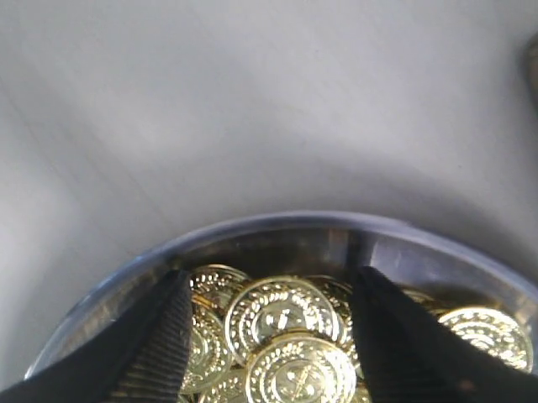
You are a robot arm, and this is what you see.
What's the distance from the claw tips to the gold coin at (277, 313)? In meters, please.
0.004 meters.
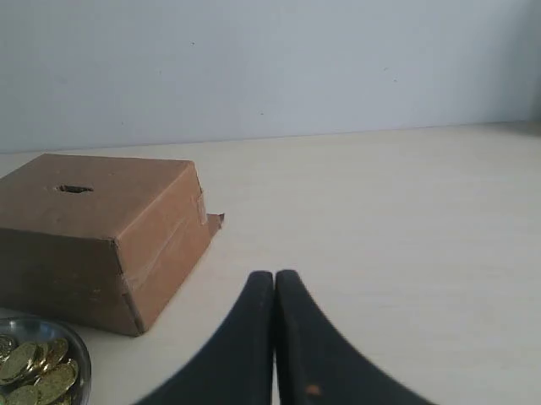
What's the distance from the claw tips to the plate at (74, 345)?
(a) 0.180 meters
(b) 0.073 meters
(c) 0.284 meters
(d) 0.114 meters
(c)
